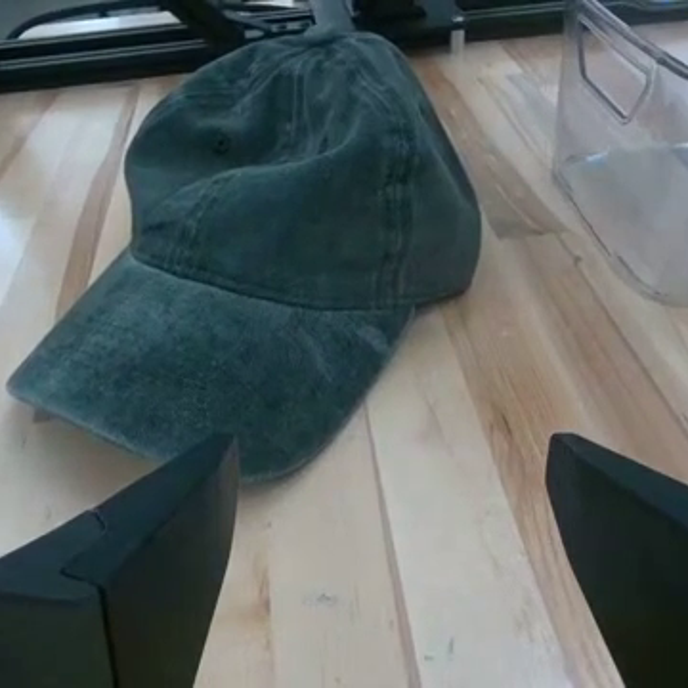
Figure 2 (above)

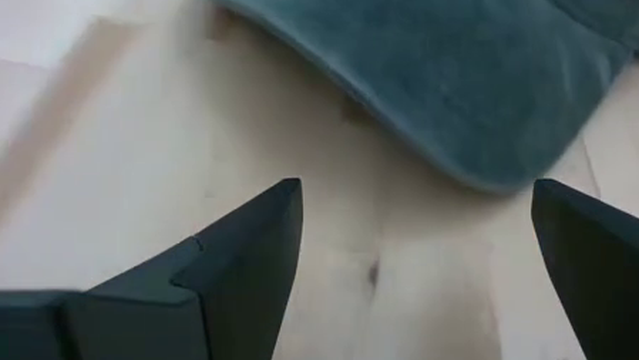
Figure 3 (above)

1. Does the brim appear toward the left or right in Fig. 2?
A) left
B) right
A
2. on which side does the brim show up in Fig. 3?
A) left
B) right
B
